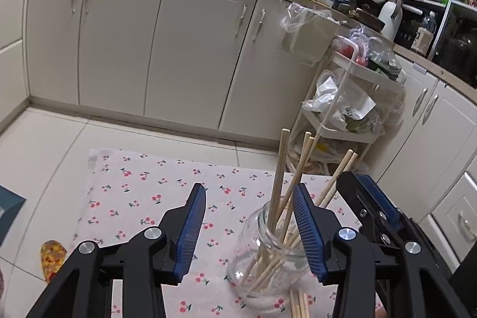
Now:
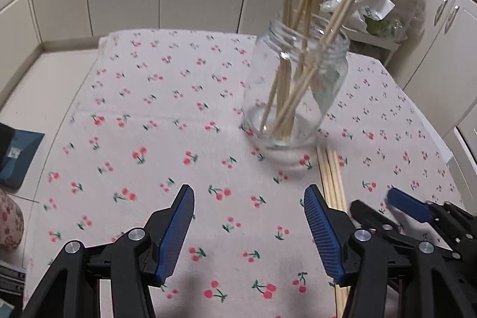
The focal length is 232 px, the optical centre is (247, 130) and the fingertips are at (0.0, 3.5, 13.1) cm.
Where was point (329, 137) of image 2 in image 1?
[300, 281]
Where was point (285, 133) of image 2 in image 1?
[262, 288]
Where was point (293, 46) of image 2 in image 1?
[272, 243]
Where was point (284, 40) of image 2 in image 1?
[267, 236]
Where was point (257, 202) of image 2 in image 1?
out of view
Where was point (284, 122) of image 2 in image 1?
[263, 286]
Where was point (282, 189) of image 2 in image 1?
out of view
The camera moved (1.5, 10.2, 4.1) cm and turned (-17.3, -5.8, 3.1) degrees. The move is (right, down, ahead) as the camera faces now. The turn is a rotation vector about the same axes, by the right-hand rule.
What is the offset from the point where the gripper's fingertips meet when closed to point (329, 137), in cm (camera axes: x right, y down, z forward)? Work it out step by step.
In image 1: (300, 281)
Lens distortion: too large to triangulate
Estimated depth ≈ 25.4 cm
Right of the camera ≈ 9.3 cm
Down from the camera ≈ 0.7 cm
From the fingertips = (right, down, depth) - fingertips = (9.3, 0.7, 25.4) - (0.0, 3.5, 13.1) = (9.3, -2.8, 12.3) cm
Between the fingers? no
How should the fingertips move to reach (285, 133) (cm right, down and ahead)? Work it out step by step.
In image 1: (262, 288)
Lens distortion: too large to triangulate
Estimated depth ≈ 21.3 cm
Right of the camera = (x - centre x) × depth / focal length = (285 - 247) × 21.3 / 232 = 3.5 cm
Down from the camera = (y - centre y) × depth / focal length = (133 - 130) × 21.3 / 232 = 0.3 cm
From the fingertips = (right, down, depth) - fingertips = (3.5, 0.3, 21.3) - (0.0, 3.5, 13.1) = (3.5, -3.2, 8.2) cm
Between the fingers? no
